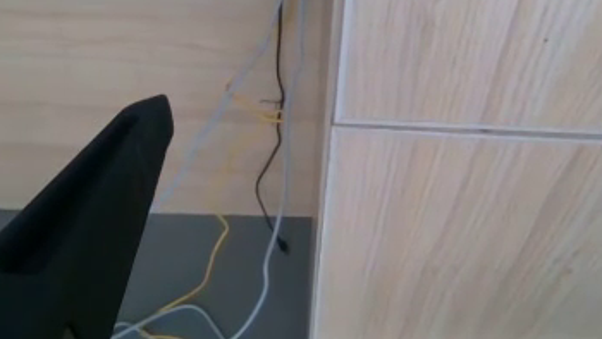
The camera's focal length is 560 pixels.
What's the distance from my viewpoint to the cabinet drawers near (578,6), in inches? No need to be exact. ~11 inches
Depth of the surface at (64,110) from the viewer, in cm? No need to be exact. ~107 centimeters
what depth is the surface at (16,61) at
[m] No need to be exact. ~0.98 meters
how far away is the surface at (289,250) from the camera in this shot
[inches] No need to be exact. ~48 inches
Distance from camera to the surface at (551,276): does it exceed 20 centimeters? yes
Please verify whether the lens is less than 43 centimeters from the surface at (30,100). no
